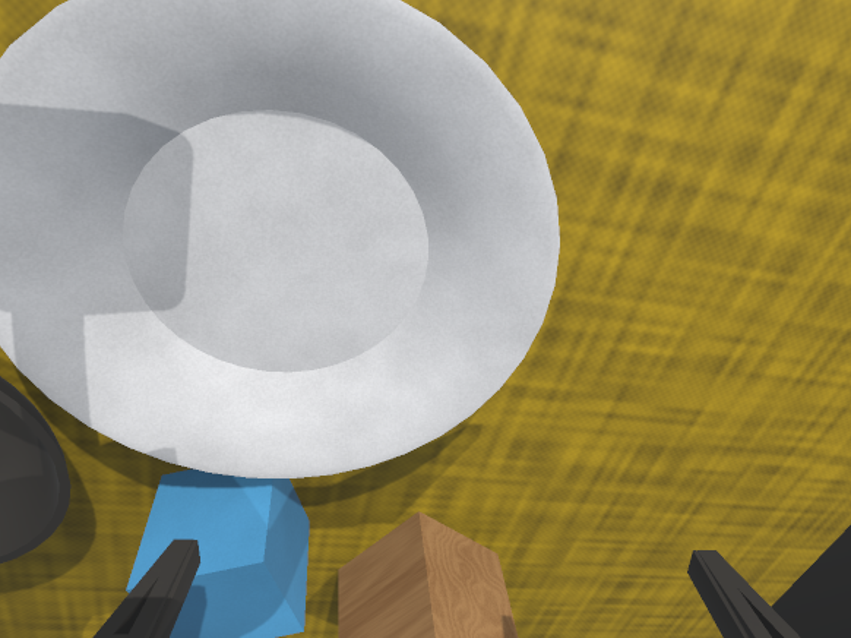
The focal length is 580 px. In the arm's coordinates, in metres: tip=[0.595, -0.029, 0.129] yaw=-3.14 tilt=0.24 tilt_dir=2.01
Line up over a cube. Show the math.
Cube: at (234, 553)
Going straight down, the gripper lands at: (412, 354)
Error right in the image: about -0.053 m
Error up in the image: about -0.049 m
Image right, in the arm's axes = (cos(yaw), sin(yaw)) = (cos(-3.14), sin(-3.14)) = (-1.000, -0.002)
Image up, in the arm's axes = (-sin(yaw), cos(yaw)) = (0.002, -1.000)
Move = error right * image right + error up * image up = -0.053 * (-1.000, -0.002) + (-0.049) * (0.002, -1.000) = (0.053, 0.049) m
New position = tip + move = (0.595, -0.029) + (0.053, 0.049) = (0.648, 0.020) m
Length of the move = sqrt(0.053^2 + 0.049^2) = 0.072 m
Lined up to begin with (within 0.02 m)? 0.072 >= 0.02, so no
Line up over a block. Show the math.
Block: at (424, 587)
Going straight down, the gripper lands at: (412, 354)
Error right in the image: about 0.005 m
Error up in the image: about -0.086 m
Image right, in the arm's axes = (cos(yaw), sin(yaw)) = (cos(-3.14), sin(-3.14)) = (-1.000, -0.002)
Image up, in the arm's axes = (-sin(yaw), cos(yaw)) = (0.002, -1.000)
Move = error right * image right + error up * image up = 0.005 * (-1.000, -0.002) + (-0.086) * (0.002, -1.000) = (-0.005, 0.086) m
New position = tip + move = (0.595, -0.029) + (-0.005, 0.086) = (0.590, 0.057) m
Length of the move = sqrt((-0.005)^2 + 0.086^2) = 0.086 m
Lined up to begin with (within 0.02 m)? 0.086 >= 0.02, so no
